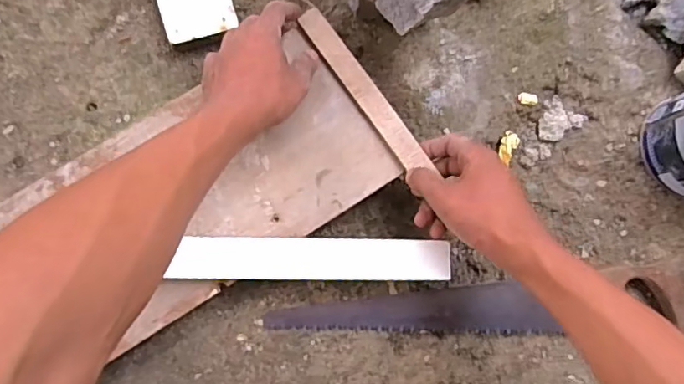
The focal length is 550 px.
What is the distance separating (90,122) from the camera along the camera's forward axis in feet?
1.661

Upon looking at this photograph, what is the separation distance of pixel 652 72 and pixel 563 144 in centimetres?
12.5

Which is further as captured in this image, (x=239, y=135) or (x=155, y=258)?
(x=239, y=135)

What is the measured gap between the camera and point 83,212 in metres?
0.242

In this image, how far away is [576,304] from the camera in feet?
1.183

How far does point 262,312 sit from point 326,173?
14.3 cm

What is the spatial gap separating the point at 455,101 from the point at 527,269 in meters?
0.219

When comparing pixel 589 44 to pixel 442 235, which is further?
pixel 589 44

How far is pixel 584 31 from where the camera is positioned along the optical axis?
0.581 m

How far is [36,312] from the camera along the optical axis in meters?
0.199

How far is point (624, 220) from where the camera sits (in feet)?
1.855

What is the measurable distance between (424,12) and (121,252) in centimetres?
29.6

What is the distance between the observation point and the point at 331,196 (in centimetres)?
49.1

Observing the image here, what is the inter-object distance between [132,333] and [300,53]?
291 mm

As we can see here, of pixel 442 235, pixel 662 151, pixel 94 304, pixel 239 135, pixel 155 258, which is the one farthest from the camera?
pixel 662 151

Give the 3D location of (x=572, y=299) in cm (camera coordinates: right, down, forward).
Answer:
(15.0, 7.0, 36.3)

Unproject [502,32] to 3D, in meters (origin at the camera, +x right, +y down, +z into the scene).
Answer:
(0.165, -0.165, 0.566)

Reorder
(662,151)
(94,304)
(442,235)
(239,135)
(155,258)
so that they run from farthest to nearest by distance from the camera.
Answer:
(662,151) > (442,235) > (239,135) > (155,258) > (94,304)

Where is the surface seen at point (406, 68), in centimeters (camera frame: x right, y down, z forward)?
(6.4, -12.4, 54.9)

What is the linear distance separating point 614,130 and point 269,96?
0.374 metres

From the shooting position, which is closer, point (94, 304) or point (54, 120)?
point (94, 304)

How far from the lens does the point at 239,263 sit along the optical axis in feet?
1.540

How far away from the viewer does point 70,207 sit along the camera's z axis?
0.795 ft
